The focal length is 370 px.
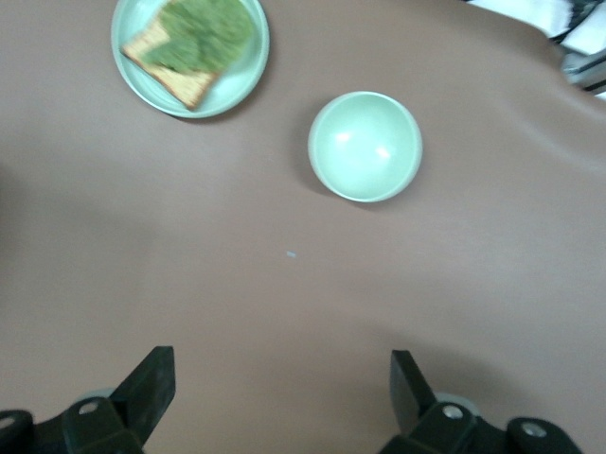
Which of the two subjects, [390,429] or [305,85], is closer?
[305,85]

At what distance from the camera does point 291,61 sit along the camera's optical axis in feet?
1.634

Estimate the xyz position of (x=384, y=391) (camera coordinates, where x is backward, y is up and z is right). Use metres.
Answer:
(-0.530, -0.233, 0.115)

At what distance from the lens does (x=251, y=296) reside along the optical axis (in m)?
0.518

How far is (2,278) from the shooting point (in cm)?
51.0

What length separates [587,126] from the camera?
0.509 meters

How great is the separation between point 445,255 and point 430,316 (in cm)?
9.0

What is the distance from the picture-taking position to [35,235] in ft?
1.665

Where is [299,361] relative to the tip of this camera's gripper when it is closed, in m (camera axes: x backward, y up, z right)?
(-0.361, -0.125, 0.001)

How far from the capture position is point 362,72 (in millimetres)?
501

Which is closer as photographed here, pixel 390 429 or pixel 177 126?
pixel 177 126

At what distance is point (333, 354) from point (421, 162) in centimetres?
29.9

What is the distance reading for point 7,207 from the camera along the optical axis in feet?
1.654

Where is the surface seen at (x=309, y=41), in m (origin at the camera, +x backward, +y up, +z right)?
(-0.497, 0.259, 0.004)

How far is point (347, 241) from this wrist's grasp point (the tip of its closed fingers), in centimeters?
36.1

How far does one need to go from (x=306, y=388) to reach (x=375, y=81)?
0.443 metres

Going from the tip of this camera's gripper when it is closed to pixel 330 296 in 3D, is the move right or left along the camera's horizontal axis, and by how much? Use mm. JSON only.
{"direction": "right", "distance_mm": 46}

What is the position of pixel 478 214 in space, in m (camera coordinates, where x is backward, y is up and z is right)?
(-0.515, 0.024, 0.244)

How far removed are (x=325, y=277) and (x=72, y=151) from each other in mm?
390

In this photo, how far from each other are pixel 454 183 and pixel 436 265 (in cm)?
11.7

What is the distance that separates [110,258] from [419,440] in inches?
20.50

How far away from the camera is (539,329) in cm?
52.8

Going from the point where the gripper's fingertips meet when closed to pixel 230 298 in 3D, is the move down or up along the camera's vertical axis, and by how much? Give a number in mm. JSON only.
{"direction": "down", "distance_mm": 33}

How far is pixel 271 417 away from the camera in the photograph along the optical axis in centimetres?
53.0
